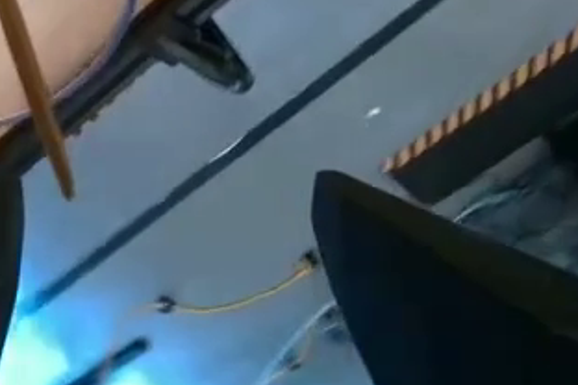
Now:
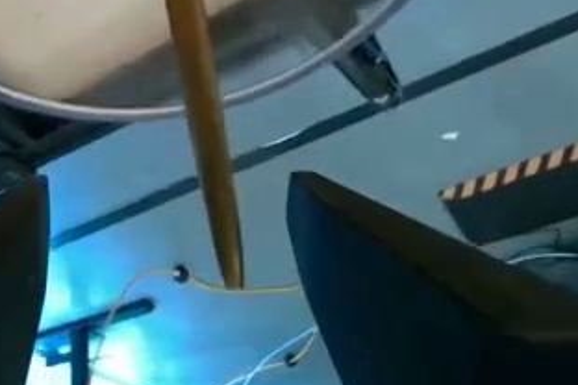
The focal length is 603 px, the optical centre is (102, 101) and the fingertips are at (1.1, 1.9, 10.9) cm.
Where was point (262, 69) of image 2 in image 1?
[138, 87]
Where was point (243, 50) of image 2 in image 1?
[119, 77]
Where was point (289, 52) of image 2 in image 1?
[154, 69]
